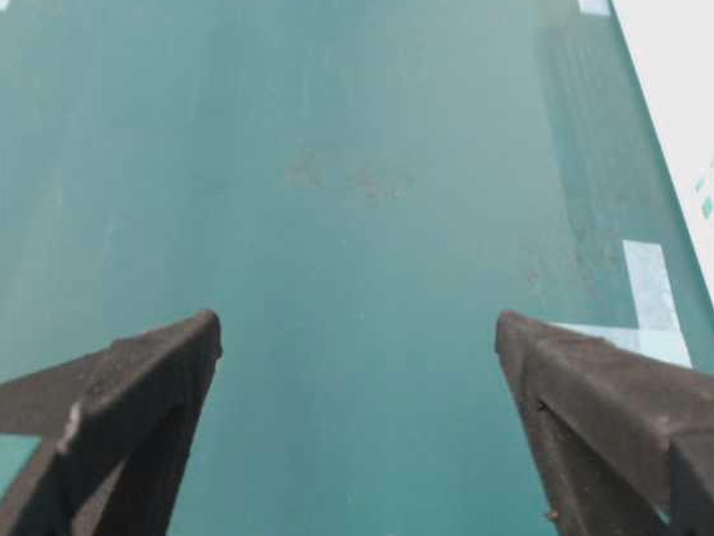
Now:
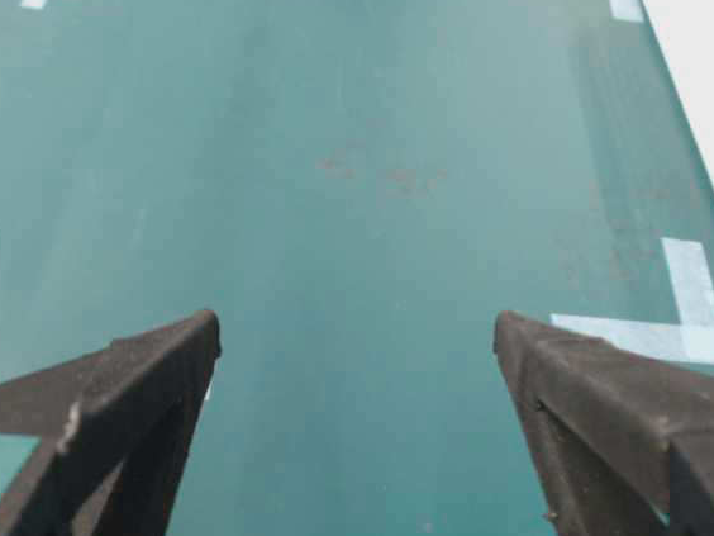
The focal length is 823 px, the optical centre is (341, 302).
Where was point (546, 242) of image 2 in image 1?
[509, 246]
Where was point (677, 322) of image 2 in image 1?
[636, 326]
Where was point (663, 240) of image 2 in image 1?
[624, 242]
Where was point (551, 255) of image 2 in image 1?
[514, 259]
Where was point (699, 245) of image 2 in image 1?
[658, 246]
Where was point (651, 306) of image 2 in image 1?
[610, 310]
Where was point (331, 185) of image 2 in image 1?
[298, 191]
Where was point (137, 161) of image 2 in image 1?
[104, 168]
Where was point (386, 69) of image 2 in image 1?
[354, 68]
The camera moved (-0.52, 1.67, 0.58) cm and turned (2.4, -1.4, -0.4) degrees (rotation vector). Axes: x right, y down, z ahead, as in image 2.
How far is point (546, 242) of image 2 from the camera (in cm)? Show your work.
In image 1: (509, 246)
Lens distortion: small
Without the rotation = (509, 246) rotated by (-2.4, 1.4, 0.4) degrees = (530, 282)
Disparity in y = 282 − 242 = 40 px
Pixels from centre = 282 − 302 = -20 px
Depth = (focal length × move down − pixels from centre × move ahead) ÷ disparity = (823 × 1.67 − (-20) × 0.58) ÷ 40 = (1374.41 − (-11.6)) ÷ 40 = 1386.01 ÷ 40 = 34.7 cm
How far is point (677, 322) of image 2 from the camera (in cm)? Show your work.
In image 1: (636, 326)
Lens distortion: small
Without the rotation = (636, 326) rotated by (-2.4, 1.4, 0.4) degrees = (659, 363)
Disparity in y = 363 − 322 = 41 px
Pixels from centre = 363 − 302 = 61 px
Depth = (focal length × move down − pixels from centre × move ahead) ÷ disparity = (823 × 1.67 − 61 × 0.58) ÷ 41 = (1374.41 − 35.38) ÷ 41 = 1339.03 ÷ 41 = 32.7 cm
